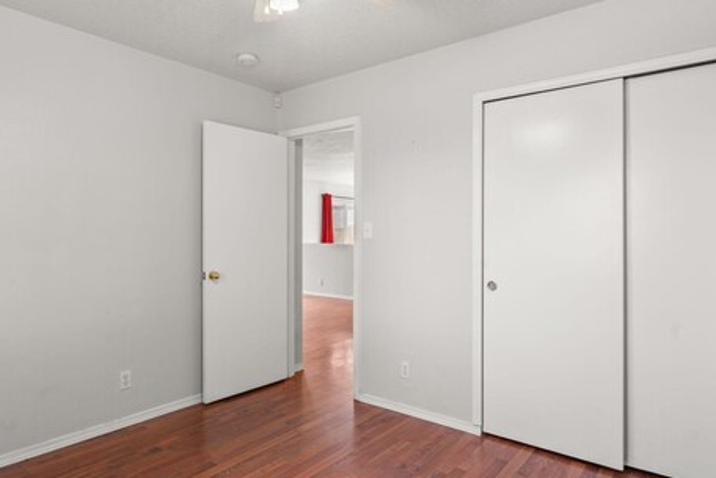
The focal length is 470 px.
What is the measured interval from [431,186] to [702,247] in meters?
1.50

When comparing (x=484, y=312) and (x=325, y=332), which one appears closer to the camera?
(x=484, y=312)

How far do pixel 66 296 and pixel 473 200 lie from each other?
2.46m

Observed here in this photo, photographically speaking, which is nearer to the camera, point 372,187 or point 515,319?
point 515,319

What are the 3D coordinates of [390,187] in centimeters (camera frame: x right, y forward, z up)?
(23, 325, 36)

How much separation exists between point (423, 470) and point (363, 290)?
51.0 inches

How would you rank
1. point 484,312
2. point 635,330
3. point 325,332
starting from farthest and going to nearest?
point 325,332 > point 484,312 > point 635,330

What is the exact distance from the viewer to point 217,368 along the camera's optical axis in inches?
136

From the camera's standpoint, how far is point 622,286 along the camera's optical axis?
2.37 meters

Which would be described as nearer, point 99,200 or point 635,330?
point 635,330

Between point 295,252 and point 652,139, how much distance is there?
277 centimetres

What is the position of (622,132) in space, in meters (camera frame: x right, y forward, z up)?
(1.37, 2.35, 0.55)

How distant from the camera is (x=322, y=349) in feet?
16.2

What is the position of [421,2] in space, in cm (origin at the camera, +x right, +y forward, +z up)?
(34, 240, 124)

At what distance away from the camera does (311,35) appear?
2.81 meters

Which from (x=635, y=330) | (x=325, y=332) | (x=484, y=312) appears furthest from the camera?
(x=325, y=332)

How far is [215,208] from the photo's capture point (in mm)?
3421

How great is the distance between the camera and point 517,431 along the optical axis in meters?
2.75

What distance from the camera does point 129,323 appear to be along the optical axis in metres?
3.07

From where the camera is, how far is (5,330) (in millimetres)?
2542

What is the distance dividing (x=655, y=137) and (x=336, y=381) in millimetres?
2872

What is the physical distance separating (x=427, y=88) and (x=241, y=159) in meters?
1.49

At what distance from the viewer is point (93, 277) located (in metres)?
2.89
